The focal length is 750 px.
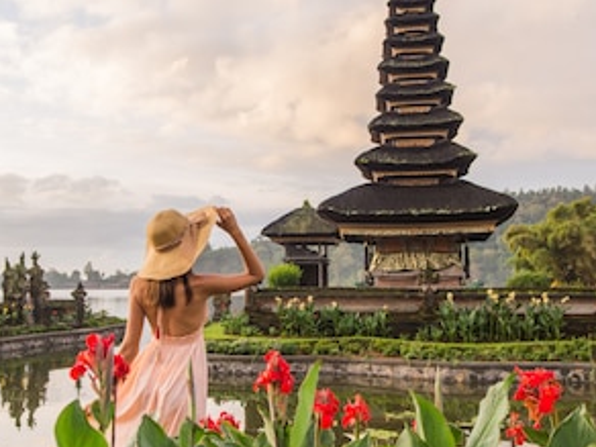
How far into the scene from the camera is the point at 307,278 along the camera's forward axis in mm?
30711

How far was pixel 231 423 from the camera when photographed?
274 centimetres

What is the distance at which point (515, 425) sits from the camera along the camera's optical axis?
3.17 meters

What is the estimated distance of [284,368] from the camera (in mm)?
2393

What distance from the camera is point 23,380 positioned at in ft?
54.5

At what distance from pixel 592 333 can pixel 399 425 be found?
9.19 metres

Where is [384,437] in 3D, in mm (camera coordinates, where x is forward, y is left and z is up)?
(9678, -1096, -2753)

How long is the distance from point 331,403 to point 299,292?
17680 mm

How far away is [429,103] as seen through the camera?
28.6 meters

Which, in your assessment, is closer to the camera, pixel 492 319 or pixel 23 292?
pixel 492 319

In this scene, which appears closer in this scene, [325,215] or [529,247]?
[325,215]

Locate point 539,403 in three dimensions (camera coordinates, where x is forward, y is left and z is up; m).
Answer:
(2.97, -0.93, -0.70)

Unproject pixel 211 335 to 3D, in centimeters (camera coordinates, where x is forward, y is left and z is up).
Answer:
(1966, 232, -299)

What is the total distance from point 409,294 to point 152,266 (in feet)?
53.1

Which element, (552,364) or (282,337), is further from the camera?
(282,337)

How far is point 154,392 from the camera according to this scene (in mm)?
4097

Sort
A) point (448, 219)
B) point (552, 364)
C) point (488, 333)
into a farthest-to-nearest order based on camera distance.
point (448, 219) > point (488, 333) > point (552, 364)

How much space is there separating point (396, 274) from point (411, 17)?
11.1 meters

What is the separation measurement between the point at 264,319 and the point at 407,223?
7.34 m

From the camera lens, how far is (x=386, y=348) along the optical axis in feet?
55.7

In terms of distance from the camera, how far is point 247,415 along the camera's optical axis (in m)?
12.2

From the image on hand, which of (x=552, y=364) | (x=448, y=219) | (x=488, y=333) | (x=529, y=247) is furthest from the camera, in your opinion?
(x=529, y=247)

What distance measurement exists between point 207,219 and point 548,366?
12834mm
